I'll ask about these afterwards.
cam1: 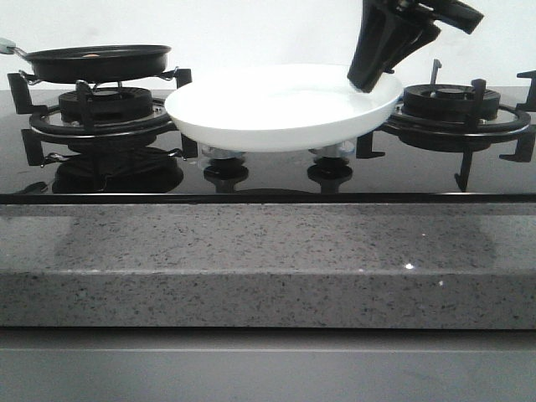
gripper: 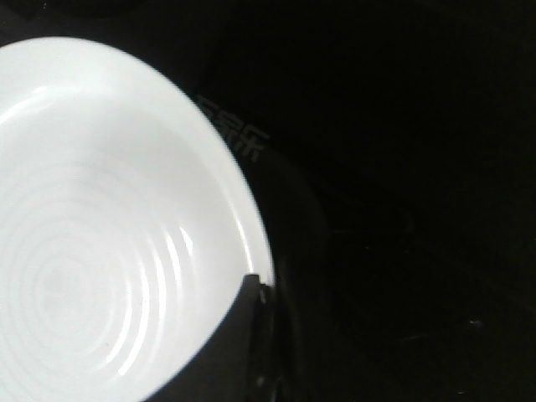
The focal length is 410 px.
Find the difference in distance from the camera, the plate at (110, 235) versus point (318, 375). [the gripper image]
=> 73 millimeters
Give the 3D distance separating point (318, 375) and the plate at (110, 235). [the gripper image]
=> 96 millimeters
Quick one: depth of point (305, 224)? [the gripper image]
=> 187 millimeters
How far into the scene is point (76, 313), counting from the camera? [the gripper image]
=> 141 millimeters
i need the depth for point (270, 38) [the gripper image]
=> 199 millimeters
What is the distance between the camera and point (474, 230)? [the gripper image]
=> 172 millimeters
